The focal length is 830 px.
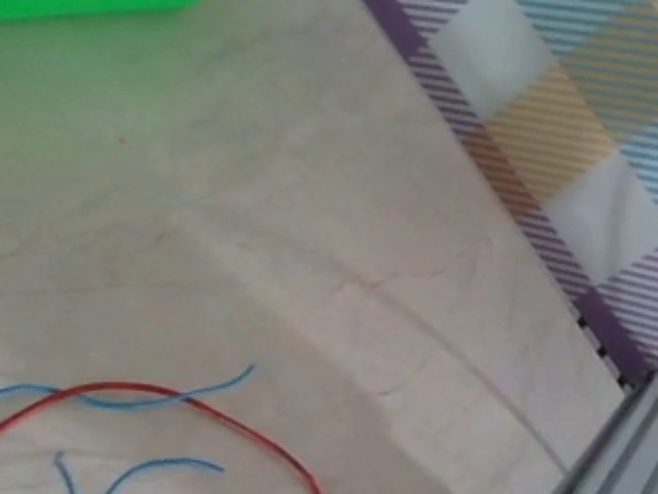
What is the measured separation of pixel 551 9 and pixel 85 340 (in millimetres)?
475

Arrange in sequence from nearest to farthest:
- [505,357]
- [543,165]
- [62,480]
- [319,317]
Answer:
[62,480], [319,317], [505,357], [543,165]

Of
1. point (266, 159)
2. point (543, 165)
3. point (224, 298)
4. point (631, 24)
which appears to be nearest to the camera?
point (224, 298)

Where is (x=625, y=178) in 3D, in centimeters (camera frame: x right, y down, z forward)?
(24.7, -5.8, 67.0)

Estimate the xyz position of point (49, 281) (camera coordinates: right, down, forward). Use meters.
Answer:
(-0.120, 0.016, 0.378)

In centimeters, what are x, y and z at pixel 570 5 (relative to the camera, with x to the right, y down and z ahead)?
(19.4, -19.4, 66.0)

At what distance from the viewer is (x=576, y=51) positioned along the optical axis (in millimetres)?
667

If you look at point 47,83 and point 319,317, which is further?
point 319,317

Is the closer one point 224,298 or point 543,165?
point 224,298

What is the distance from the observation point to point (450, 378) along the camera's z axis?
50.7 centimetres

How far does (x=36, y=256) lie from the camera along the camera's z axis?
38.1 cm

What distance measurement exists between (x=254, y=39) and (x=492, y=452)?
1.011 feet

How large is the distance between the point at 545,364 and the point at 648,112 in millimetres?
226

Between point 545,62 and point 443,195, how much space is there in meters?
0.168

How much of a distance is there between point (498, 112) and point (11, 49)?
16.47 inches

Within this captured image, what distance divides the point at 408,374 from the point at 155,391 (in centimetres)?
16.4

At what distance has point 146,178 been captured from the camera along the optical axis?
443 mm

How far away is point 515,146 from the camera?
0.721m

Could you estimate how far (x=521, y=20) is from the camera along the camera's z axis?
2.257 feet

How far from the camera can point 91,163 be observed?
1.402 feet

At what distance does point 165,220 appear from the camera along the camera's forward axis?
0.436m

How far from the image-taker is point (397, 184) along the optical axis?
1.906 ft

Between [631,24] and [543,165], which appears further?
[543,165]
